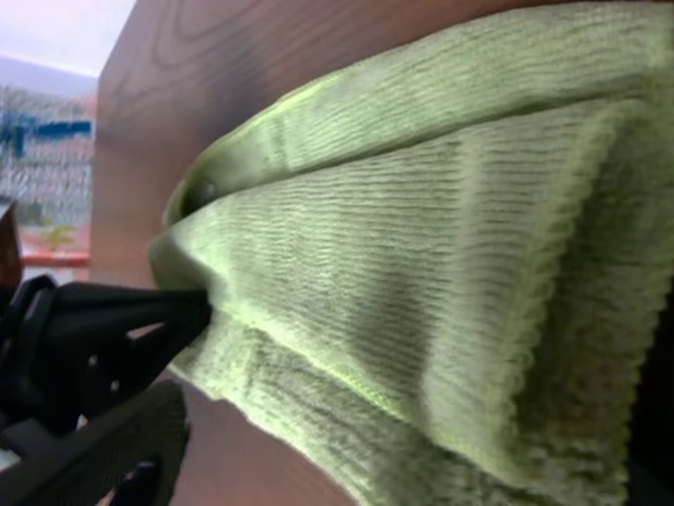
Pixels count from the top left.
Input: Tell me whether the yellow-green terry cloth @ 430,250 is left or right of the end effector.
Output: Right.
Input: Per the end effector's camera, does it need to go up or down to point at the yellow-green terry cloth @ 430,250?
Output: Up.
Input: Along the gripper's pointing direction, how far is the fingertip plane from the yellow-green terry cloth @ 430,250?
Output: 0.019 m.
